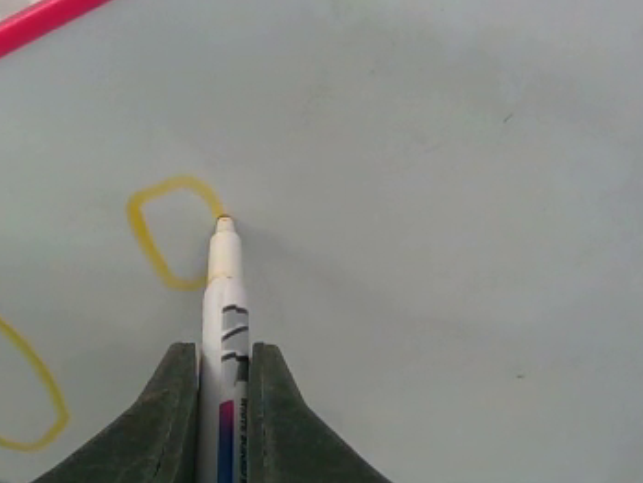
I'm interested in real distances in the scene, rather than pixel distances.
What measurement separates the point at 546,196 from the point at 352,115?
0.214 ft

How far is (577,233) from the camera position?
218 mm

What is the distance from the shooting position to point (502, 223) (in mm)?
208

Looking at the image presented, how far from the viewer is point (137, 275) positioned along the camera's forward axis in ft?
0.602

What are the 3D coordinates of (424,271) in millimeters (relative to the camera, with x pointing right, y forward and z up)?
(29, 209, -9)

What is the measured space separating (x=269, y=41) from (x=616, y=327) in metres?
0.157

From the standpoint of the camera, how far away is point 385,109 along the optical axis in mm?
178

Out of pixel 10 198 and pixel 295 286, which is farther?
pixel 295 286

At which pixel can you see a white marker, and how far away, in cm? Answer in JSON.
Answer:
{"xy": [225, 308], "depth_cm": 14.9}

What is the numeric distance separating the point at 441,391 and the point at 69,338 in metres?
0.120

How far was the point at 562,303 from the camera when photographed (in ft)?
0.764

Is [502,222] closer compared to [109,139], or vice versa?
[109,139]

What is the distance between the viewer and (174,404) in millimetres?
106

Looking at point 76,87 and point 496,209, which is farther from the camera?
point 496,209

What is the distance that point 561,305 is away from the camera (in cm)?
23.3

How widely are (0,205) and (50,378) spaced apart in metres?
0.056

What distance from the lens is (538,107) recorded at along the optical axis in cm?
19.0

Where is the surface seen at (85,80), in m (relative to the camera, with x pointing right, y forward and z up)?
(-0.051, 0.154, 0.035)
